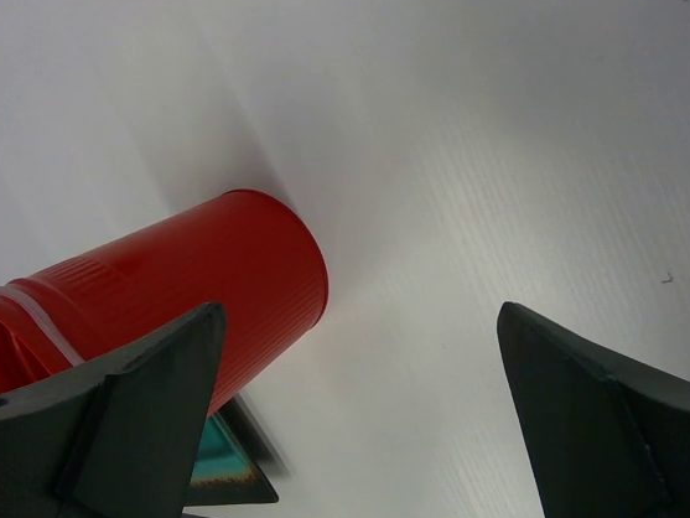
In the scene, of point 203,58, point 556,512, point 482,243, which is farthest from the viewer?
point 203,58

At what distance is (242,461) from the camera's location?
424mm

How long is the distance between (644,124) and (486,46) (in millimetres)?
69

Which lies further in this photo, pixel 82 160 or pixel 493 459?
pixel 82 160

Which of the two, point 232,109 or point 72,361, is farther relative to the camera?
point 232,109

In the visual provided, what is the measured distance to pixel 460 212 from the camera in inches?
9.10

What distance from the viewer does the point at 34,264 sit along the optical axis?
51.8 cm

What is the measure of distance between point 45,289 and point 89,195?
23.3 centimetres

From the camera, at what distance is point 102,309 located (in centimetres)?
20.0

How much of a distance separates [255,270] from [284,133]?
3.07 inches

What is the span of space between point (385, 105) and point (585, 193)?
9.8cm

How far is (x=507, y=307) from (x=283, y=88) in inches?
6.89

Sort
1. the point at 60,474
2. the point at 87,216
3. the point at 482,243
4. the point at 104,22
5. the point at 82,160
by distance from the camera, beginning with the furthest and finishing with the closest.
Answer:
the point at 87,216
the point at 82,160
the point at 104,22
the point at 482,243
the point at 60,474

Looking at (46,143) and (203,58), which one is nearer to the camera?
(203,58)

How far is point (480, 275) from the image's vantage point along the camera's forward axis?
9.44 inches

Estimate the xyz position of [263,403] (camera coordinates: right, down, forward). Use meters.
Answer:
(-0.065, 0.115, 0.391)

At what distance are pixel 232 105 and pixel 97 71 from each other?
0.124 metres

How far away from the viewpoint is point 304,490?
414 mm

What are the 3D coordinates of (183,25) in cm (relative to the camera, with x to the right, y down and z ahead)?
(-9.2, -13.4, 27.7)

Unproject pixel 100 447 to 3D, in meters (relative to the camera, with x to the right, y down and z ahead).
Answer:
(-0.040, 0.031, 0.082)

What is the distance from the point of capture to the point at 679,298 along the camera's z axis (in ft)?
0.634

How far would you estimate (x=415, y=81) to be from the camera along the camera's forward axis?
0.217 m

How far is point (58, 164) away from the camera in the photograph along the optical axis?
410 mm
